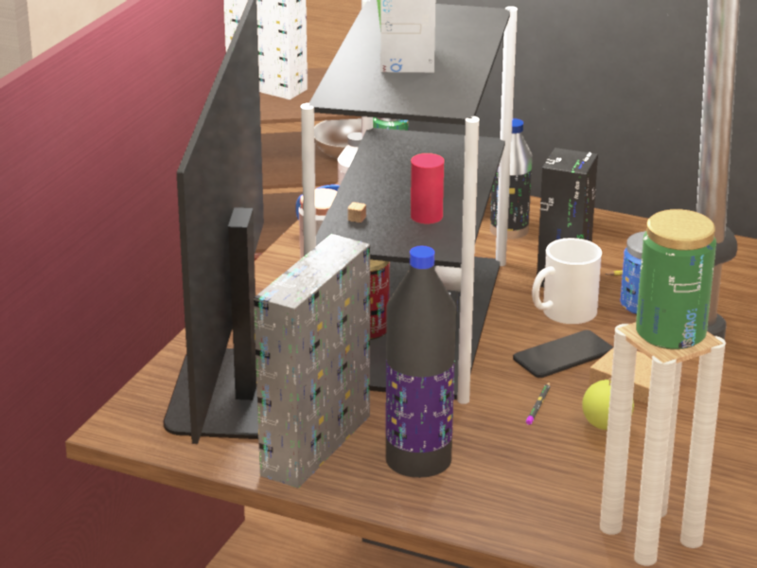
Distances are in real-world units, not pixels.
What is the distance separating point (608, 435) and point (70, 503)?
1.164 metres

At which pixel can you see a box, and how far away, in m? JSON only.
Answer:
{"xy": [566, 200], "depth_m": 2.709}

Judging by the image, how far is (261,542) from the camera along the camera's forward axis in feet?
11.957

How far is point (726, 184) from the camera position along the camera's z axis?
8.272 ft

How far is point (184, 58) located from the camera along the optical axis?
306.8cm

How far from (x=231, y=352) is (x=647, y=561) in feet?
2.371

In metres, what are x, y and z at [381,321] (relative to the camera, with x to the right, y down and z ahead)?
(0.005, 0.055, 2.626)

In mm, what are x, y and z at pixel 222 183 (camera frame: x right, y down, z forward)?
(-200, -130, 2312)

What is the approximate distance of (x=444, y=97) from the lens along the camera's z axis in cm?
236.5

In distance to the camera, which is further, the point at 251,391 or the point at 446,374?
the point at 251,391

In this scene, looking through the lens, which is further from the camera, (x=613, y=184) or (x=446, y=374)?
(x=613, y=184)

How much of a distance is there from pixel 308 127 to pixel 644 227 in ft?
2.729

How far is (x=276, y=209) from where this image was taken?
395.1 centimetres

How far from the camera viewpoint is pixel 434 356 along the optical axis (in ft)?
7.419

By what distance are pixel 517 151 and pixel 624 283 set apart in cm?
30.3

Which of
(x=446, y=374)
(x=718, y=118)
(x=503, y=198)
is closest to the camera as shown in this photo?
(x=446, y=374)

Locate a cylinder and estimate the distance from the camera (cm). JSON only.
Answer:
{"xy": [427, 188], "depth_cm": 247.8}

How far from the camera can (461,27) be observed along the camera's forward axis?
258.5 cm

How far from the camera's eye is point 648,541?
7.123 feet
